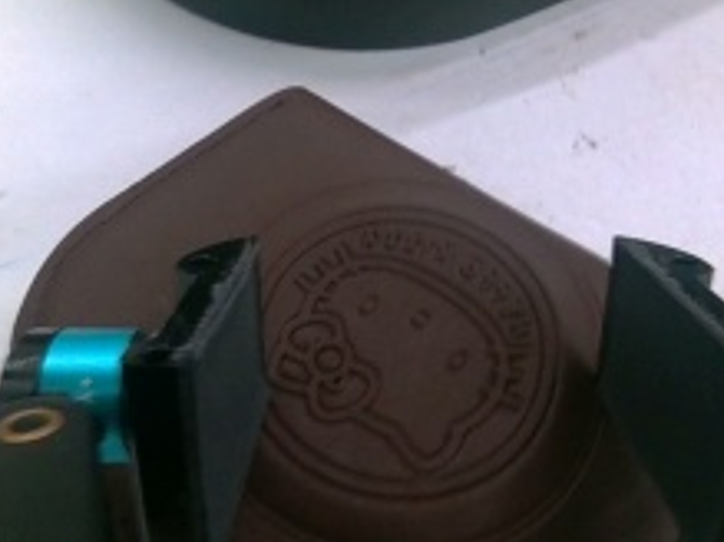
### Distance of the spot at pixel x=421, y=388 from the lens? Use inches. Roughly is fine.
4 in

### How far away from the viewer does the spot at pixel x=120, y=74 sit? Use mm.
179 mm

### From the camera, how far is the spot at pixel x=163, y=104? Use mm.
175 mm

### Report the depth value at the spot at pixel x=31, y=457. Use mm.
61 mm

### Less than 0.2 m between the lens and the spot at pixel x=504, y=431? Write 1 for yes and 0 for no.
1

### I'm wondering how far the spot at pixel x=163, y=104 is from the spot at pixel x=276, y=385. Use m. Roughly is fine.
0.09 m

